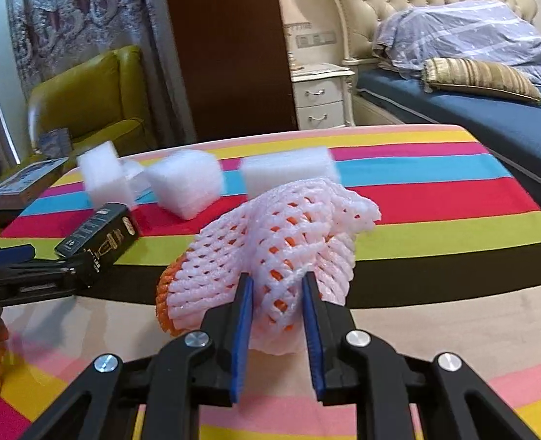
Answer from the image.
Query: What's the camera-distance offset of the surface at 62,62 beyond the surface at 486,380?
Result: 130.6 cm.
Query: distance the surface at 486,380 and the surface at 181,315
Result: 17.2 cm.
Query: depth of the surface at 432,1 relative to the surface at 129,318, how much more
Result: 119.8 cm.
